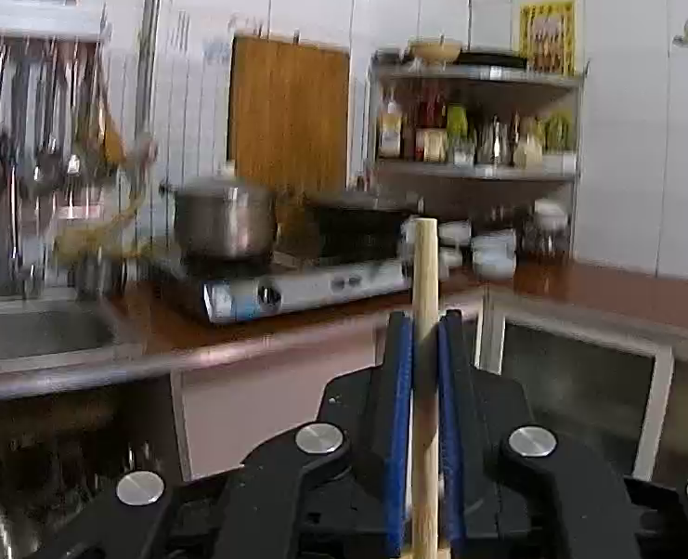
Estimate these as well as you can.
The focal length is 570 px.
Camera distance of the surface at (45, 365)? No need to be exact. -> Roughly 88 cm.
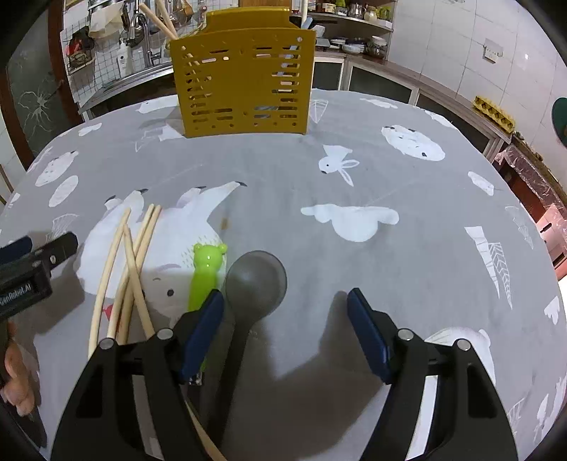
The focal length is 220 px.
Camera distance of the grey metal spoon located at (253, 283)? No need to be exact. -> Roughly 13 cm.
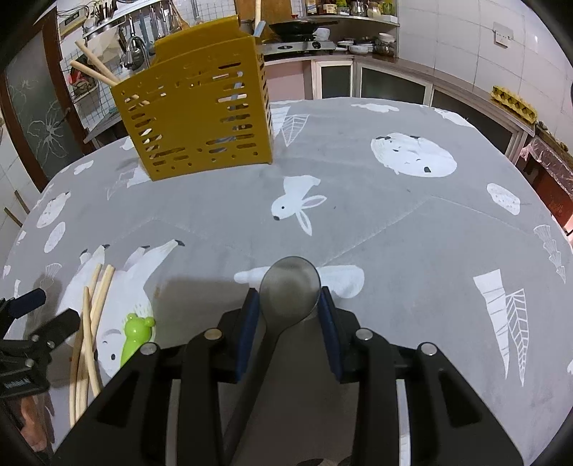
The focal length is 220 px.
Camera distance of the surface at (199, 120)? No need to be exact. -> Roughly 18 cm.
